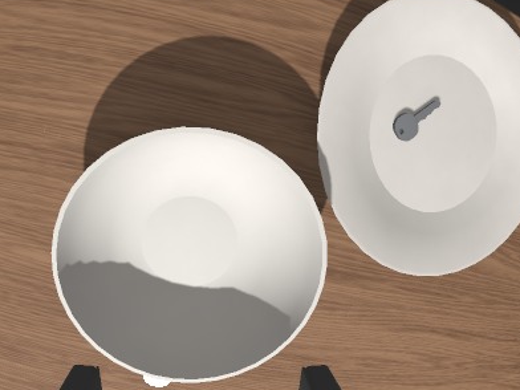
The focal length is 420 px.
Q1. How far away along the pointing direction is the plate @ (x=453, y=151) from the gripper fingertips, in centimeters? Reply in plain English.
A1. The axial distance from the jaws to the plate @ (x=453, y=151) is 15.3 centimeters.

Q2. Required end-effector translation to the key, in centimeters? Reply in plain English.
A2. For the jaws to reach the key, they need to travel 14.7 centimeters to the right, 9.2 centimeters up and 14.7 centimeters forward.

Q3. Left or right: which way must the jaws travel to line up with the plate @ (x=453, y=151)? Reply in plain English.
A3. To bring the tool in line with the plate @ (x=453, y=151), nudge it right.

